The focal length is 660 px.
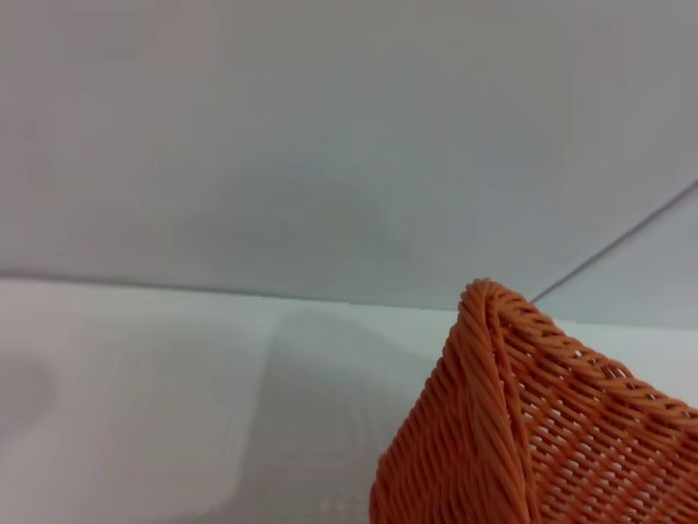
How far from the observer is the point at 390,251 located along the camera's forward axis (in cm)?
36.8

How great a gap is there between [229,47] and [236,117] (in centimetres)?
3.3

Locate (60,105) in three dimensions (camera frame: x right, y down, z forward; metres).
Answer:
(-0.100, -0.057, 0.239)

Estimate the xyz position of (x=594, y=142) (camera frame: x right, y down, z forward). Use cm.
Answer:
(12.2, -5.9, 32.2)

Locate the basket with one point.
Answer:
(525, 436)

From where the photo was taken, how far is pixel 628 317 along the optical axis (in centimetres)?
52.7

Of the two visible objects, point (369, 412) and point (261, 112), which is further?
point (369, 412)

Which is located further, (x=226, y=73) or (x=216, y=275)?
(x=216, y=275)

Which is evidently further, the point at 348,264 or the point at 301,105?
the point at 348,264

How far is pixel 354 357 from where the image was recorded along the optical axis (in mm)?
381

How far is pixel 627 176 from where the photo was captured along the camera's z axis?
355 millimetres

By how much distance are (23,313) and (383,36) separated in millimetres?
198

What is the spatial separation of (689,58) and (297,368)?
0.768 feet

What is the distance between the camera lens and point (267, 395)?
1.098ft

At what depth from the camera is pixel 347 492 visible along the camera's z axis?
327 millimetres

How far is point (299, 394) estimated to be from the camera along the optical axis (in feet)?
1.133

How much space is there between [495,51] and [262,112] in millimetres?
93

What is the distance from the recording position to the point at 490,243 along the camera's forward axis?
384mm
